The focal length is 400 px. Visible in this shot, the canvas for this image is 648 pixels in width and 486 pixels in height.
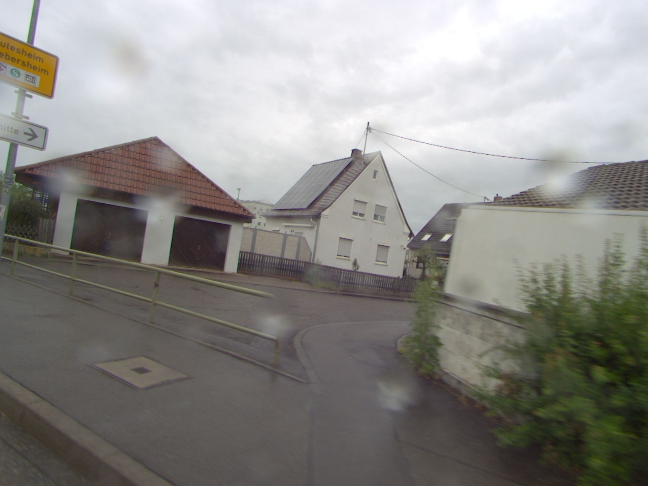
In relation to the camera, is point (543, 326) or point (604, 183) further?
point (604, 183)

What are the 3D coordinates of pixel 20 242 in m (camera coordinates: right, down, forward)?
(-9.93, 0.00, 13.74)

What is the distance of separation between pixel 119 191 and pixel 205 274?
454 cm

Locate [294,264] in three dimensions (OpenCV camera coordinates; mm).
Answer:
(-1628, 1149, 22319)

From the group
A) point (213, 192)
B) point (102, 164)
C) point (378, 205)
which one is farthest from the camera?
point (378, 205)

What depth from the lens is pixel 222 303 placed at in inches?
389

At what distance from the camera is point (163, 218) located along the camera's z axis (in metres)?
17.2

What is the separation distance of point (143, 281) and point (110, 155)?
725 cm

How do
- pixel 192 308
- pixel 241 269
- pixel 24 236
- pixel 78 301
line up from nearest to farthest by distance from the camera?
pixel 78 301 → pixel 192 308 → pixel 24 236 → pixel 241 269

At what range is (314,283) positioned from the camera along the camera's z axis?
69.5 ft

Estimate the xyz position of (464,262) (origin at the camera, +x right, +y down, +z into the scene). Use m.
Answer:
(2.19, 0.29, 6.08)

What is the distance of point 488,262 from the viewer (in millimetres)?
5678

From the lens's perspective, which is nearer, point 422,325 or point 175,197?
point 422,325

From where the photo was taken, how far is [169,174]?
17.7 meters

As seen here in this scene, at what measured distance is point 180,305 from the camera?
8.47 meters

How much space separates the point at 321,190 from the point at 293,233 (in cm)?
359

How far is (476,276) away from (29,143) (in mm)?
9291

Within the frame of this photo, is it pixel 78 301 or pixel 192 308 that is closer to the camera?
pixel 78 301

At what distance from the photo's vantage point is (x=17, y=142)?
28.4ft

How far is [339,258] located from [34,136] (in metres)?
18.8

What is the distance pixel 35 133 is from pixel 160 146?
9405 mm

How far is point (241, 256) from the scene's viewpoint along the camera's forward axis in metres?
23.1

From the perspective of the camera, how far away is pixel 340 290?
63.7 feet
